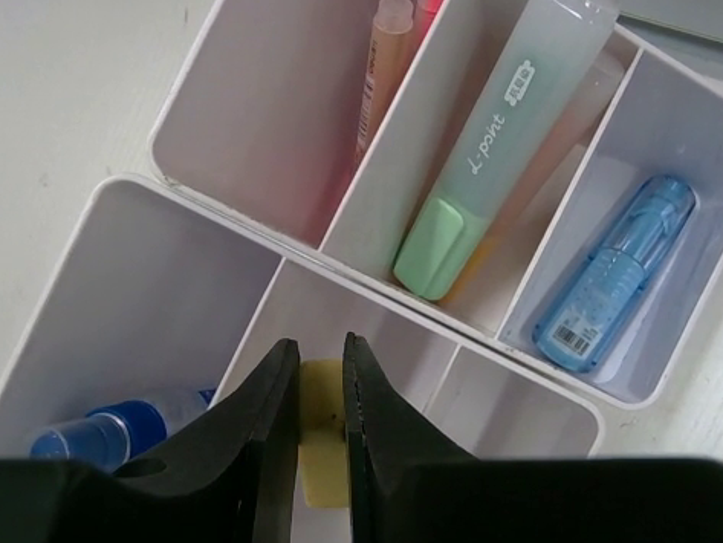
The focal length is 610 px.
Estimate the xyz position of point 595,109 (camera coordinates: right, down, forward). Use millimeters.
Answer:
(67, -47, 176)

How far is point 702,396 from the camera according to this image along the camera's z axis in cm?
23.7

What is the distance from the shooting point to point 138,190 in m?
0.160

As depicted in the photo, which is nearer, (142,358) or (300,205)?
(142,358)

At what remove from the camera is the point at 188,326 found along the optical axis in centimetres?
19.7

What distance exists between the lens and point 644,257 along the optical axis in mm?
233

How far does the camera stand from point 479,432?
0.252 metres

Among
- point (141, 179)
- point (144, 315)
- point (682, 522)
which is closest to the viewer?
point (682, 522)

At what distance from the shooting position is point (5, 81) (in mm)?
342

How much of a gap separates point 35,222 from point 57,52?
9.8 centimetres

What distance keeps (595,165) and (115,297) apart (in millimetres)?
194

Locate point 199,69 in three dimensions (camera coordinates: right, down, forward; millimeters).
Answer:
(-42, -53, 156)

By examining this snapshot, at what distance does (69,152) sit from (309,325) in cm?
21.1

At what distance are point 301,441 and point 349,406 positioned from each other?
0.033 metres

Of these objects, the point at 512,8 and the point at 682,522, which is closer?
the point at 682,522

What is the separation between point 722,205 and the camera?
0.206m

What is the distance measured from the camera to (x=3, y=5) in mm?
350

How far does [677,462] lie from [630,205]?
8.98 inches

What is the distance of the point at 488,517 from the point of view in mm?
32

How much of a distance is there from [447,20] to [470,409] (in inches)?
6.12

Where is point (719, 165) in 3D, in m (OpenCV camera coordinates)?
(0.123, -0.036, 0.209)

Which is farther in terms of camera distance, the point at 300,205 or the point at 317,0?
the point at 300,205

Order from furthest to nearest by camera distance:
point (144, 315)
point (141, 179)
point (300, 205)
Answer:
point (300, 205)
point (144, 315)
point (141, 179)
